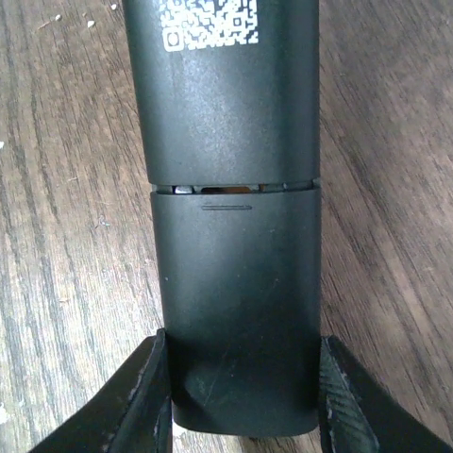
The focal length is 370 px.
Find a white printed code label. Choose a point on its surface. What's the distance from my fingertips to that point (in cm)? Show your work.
Where the fingertips would meet: pixel (261, 359), depth ≈ 9.5 cm
White printed code label: pixel (194, 24), depth ≈ 7.0 cm
Forward = object depth - fingertip depth = 7.0 - 9.5 = -2.5 cm
Right of the fingertips ≈ -1.3 cm
Down from the fingertips ≈ -7.3 cm
Straight-line distance = √(forward² + right² + down²) = √((-2.5)² + (-1.3)² + (-7.3)²) = 7.8 cm
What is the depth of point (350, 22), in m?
0.131
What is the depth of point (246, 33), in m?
0.070
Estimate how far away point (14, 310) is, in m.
0.128
